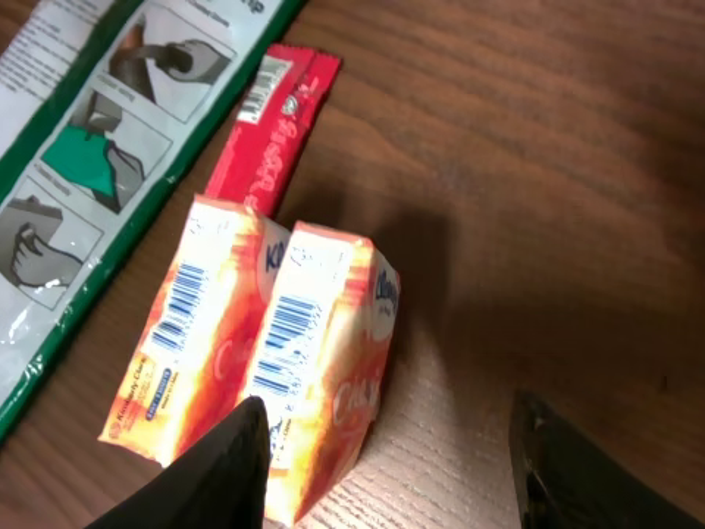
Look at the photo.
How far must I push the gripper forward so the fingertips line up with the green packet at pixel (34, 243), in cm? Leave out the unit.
11.0
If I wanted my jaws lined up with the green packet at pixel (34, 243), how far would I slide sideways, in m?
left: 0.145
